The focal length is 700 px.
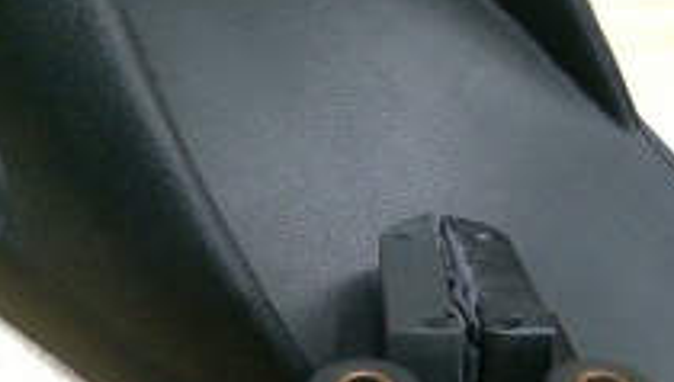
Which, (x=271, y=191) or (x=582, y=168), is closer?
(x=271, y=191)

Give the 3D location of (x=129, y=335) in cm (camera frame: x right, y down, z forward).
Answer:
(-2.7, 1.9, 9.1)

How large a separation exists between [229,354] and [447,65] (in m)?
0.086

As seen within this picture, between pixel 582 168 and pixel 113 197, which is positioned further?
pixel 582 168

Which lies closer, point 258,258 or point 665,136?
point 258,258

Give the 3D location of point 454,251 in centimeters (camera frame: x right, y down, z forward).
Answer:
(1.7, 0.9, 9.9)

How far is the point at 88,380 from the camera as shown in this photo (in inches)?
4.43

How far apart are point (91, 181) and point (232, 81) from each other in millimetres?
50

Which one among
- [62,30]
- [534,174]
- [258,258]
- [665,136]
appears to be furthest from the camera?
[665,136]

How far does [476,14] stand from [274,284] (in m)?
0.085

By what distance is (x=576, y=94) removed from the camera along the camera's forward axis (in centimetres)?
15.8

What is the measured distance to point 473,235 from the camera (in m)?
0.102

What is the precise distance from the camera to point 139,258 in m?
0.085

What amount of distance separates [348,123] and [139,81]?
5.9 cm

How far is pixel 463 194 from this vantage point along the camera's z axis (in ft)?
0.432

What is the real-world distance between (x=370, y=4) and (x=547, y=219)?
58 millimetres

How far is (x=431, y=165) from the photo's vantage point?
13.3 cm

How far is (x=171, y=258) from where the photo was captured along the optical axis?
8.4 cm

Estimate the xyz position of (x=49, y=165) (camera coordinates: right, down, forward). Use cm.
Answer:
(-3.4, -0.3, 8.4)

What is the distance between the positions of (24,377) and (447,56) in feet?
0.334

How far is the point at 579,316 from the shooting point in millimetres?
123

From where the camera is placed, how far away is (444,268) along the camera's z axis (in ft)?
0.307

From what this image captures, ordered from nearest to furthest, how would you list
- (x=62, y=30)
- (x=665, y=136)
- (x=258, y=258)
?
(x=62, y=30), (x=258, y=258), (x=665, y=136)
